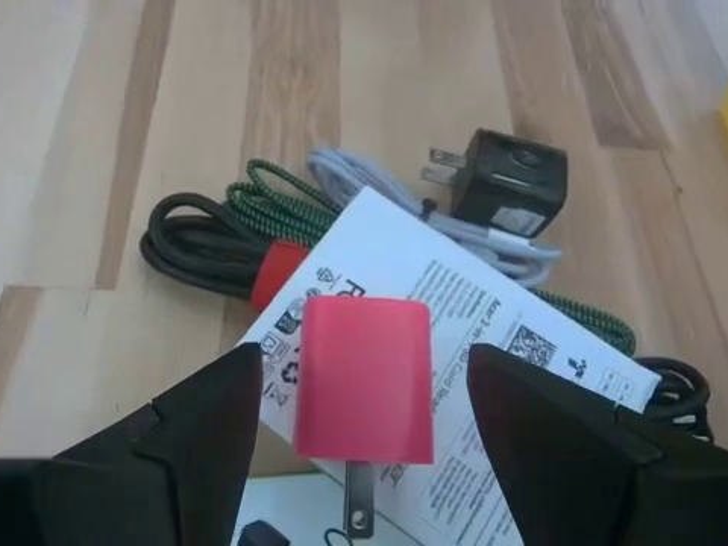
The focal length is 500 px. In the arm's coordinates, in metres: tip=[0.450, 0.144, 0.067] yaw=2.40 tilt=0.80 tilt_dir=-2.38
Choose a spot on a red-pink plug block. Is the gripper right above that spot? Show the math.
Red-pink plug block: pixel (364, 381)
Going straight down, the gripper lands at: (364, 366)
Error right in the picture: about 0.000 m
Error up in the picture: about -0.003 m
Picture right, in the arm's axes = (cos(yaw), sin(yaw)) = (cos(2.40), sin(2.40)) = (-0.737, 0.675)
Picture up, in the arm's axes = (-sin(yaw), cos(yaw)) = (-0.675, -0.737)
Move = error right * picture right + error up * picture up = 0.000 * (-0.737, 0.675) + (-0.003) * (-0.675, -0.737) = (0.002, 0.002) m
Goal = tip + move = (0.450, 0.144) + (0.002, 0.002) = (0.452, 0.146) m
Distance to move = sqrt(0.002^2 + 0.002^2) = 0.003 m
Lined up (within 0.02 m)? 0.003 < 0.02, so yes
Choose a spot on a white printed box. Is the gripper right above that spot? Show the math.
White printed box: pixel (478, 325)
Going straight down, the gripper lands at: (364, 366)
Error right in the picture: about 0.041 m
Error up in the picture: about 0.023 m
Picture right, in the arm's axes = (cos(yaw), sin(yaw)) = (cos(2.40), sin(2.40)) = (-0.737, 0.675)
Picture up, in the arm's axes = (-sin(yaw), cos(yaw)) = (-0.675, -0.737)
Move = error right * picture right + error up * picture up = 0.041 * (-0.737, 0.675) + 0.023 * (-0.675, -0.737) = (-0.046, 0.011) m
Goal = tip + move = (0.450, 0.144) + (-0.046, 0.011) = (0.404, 0.155) m
Distance to move = sqrt((-0.046)^2 + 0.011^2) = 0.047 m
Lined up (within 0.02 m)? 0.047 >= 0.02, so no
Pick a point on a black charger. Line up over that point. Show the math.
Black charger: pixel (511, 181)
Going straight down, the gripper lands at: (364, 366)
Error right in the picture: about 0.068 m
Error up in the picture: about 0.087 m
Picture right, in the arm's axes = (cos(yaw), sin(yaw)) = (cos(2.40), sin(2.40)) = (-0.737, 0.675)
Picture up, in the arm's axes = (-sin(yaw), cos(yaw)) = (-0.675, -0.737)
Move = error right * picture right + error up * picture up = 0.068 * (-0.737, 0.675) + 0.087 * (-0.675, -0.737) = (-0.109, -0.018) m
Goal = tip + move = (0.450, 0.144) + (-0.109, -0.018) = (0.341, 0.126) m
Distance to move = sqrt((-0.109)^2 + (-0.018)^2) = 0.110 m
Lined up before the move (within 0.02 m)? 0.110 >= 0.02, so no
